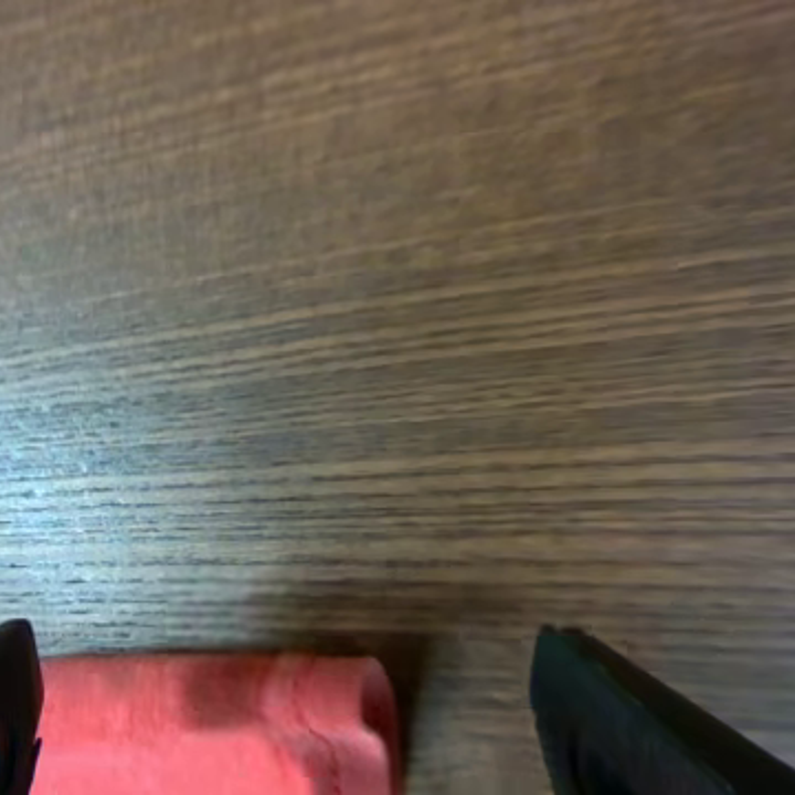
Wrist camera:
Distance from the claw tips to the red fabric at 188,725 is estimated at 3.9cm.
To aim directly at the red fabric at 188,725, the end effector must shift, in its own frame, down.
